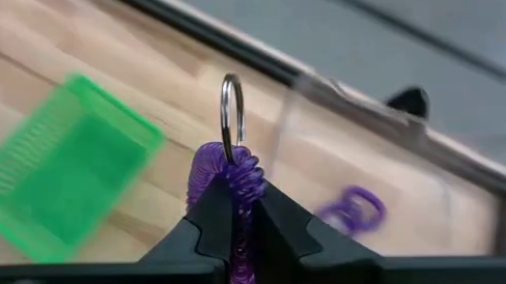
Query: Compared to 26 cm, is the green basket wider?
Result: no
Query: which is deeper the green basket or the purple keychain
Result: green basket
